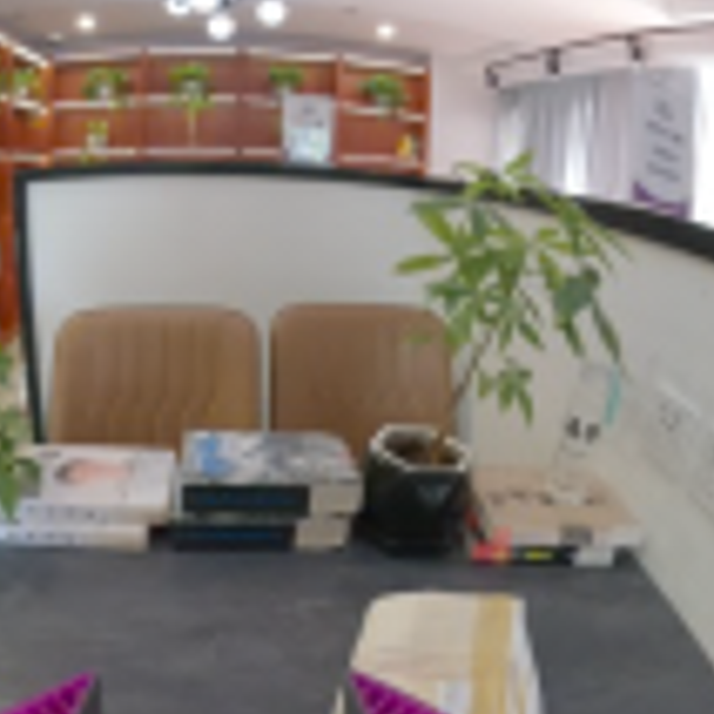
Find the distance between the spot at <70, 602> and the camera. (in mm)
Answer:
It's roughly 507 mm from the lens.
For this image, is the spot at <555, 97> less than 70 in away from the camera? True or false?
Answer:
False.
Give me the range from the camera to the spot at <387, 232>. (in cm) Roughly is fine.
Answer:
Depth: 171 cm.
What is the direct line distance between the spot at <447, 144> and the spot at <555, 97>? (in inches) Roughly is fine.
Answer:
It's about 48 in.
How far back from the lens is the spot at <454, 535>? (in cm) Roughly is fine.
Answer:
The depth is 72 cm.
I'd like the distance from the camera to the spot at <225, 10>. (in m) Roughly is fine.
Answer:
Around 2.64 m.
